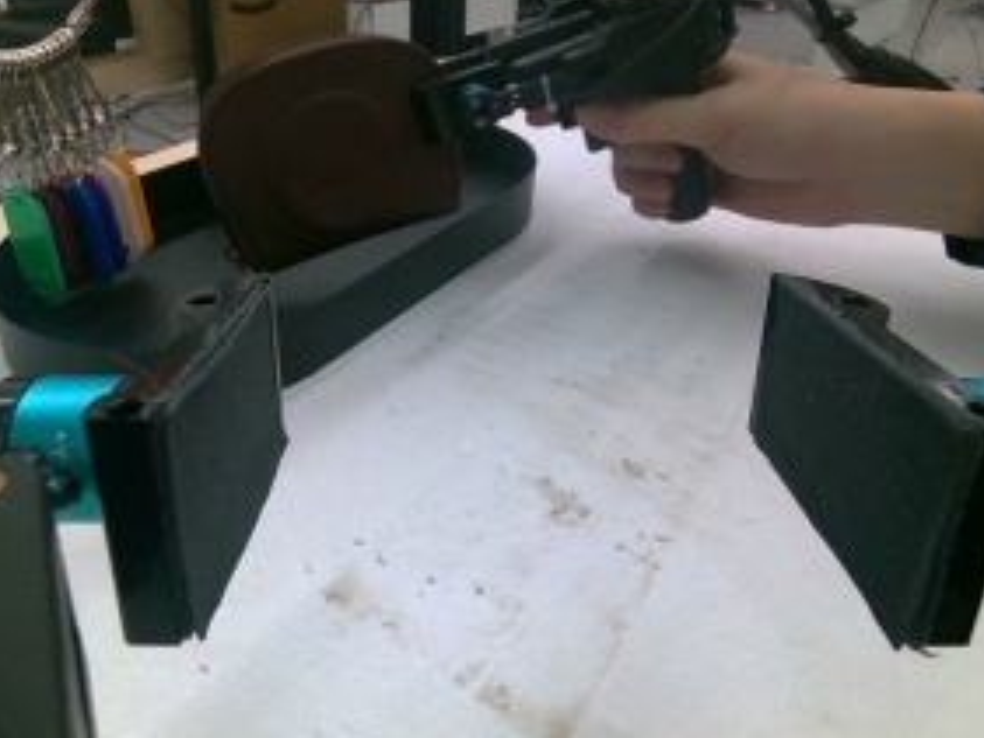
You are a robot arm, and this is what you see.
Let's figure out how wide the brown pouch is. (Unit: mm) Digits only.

90

